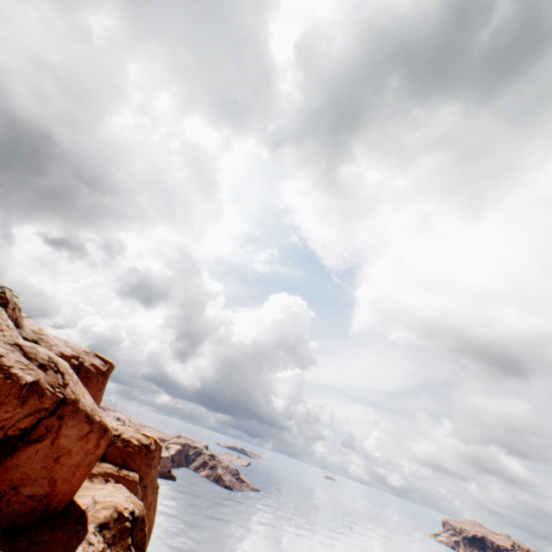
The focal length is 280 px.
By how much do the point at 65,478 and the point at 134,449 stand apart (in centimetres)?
2099

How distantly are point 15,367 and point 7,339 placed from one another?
4.03 metres

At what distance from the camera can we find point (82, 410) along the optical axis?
27375 mm

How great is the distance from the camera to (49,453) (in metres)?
24.5

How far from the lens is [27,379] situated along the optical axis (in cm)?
2258

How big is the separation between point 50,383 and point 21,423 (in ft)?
11.9

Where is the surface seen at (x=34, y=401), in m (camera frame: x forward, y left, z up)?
(22.97, 20.06, -10.44)

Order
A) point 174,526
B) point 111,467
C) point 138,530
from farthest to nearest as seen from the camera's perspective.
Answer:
1. point 174,526
2. point 111,467
3. point 138,530

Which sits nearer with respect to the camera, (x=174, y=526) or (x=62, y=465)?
(x=62, y=465)

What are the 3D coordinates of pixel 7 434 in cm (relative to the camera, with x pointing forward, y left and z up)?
(2141, 2084, -1228)

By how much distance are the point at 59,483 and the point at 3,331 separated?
14631mm

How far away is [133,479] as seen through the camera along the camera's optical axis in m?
40.3

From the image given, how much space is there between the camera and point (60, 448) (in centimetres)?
2522

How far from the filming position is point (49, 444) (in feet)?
80.5

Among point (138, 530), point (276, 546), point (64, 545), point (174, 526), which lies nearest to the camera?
point (64, 545)

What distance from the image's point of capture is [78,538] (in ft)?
74.7

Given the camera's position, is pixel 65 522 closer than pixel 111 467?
Yes

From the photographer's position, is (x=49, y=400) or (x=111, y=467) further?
(x=111, y=467)

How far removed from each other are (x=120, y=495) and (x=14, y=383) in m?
17.7

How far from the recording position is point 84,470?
88.8 ft

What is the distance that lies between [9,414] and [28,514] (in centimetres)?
964

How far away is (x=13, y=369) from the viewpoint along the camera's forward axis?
2223 centimetres

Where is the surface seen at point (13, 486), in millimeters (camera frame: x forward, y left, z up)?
(22328, 21247, -17060)
